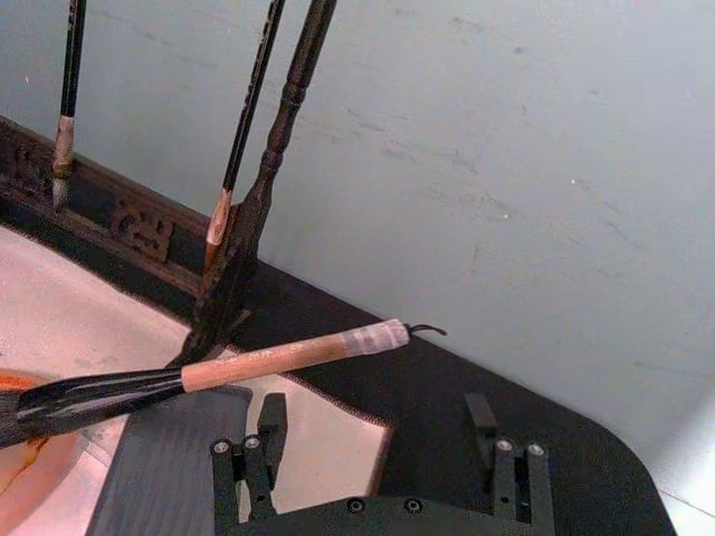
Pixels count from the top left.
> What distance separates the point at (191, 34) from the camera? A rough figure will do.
0.43 meters.
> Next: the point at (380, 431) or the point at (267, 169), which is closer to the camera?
The point at (267, 169).
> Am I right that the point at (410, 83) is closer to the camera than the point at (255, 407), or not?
No.
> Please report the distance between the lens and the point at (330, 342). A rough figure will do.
0.22 meters.
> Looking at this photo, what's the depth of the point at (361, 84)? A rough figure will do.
0.40 meters.
